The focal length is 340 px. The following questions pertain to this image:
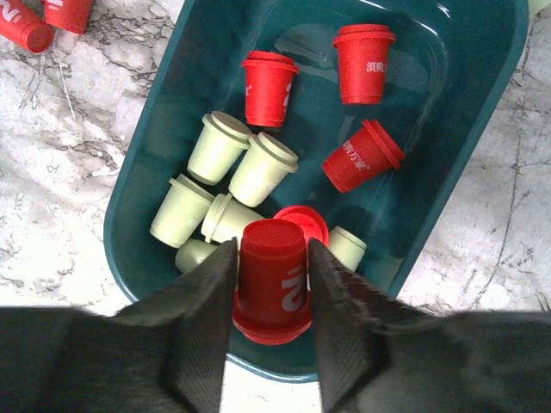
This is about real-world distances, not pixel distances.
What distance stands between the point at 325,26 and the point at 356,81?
0.186 feet

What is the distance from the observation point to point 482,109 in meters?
0.154

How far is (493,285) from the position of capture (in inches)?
8.76

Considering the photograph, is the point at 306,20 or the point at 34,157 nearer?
the point at 306,20

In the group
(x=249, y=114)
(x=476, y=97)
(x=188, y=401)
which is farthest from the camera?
(x=249, y=114)

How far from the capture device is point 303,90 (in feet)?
0.758

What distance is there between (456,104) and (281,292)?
0.143 meters

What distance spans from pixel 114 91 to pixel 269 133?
0.425 ft

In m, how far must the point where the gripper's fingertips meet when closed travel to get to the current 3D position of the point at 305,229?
0.052

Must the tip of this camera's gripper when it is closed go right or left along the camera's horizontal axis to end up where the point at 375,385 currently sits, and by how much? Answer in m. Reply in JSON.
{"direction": "right", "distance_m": 0.023}

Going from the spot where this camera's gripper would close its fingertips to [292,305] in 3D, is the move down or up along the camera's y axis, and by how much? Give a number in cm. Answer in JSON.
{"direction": "down", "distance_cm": 1.9}

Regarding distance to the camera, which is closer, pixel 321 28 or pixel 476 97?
pixel 476 97

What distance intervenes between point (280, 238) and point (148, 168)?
11.7 centimetres

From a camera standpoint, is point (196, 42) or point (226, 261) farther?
point (196, 42)

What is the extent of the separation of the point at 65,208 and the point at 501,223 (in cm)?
32.6

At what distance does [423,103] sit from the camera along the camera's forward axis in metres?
0.216

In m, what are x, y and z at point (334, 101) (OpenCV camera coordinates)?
(0.039, -0.072, 0.228)

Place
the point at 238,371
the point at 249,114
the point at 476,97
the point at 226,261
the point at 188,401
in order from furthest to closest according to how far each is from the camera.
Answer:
the point at 238,371 → the point at 249,114 → the point at 476,97 → the point at 226,261 → the point at 188,401

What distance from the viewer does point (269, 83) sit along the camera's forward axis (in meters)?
0.206

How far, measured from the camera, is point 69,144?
27.0cm

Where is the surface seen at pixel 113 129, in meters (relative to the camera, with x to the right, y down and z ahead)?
(-0.128, -0.062, 0.263)

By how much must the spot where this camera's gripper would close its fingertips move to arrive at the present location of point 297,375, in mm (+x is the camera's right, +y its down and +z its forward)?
(17, 74, 36)

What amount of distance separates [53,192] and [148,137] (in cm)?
14.1

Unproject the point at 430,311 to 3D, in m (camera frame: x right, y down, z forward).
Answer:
(0.105, 0.070, 0.231)

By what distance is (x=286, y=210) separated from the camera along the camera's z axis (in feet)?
0.657

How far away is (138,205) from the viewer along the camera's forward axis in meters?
0.212

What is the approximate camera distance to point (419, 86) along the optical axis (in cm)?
21.6
